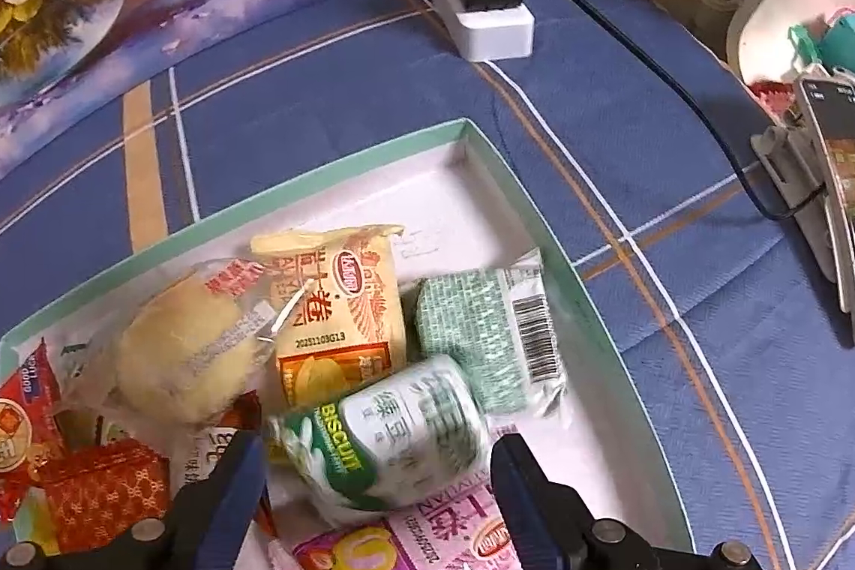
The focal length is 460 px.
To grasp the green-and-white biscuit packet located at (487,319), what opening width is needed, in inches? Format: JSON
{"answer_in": 1.8}
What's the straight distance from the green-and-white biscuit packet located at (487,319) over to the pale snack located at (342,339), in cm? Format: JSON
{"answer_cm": 5.5}
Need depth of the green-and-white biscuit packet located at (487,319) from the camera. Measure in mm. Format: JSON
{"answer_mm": 171}
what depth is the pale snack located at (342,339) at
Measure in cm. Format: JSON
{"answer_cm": 17.2}
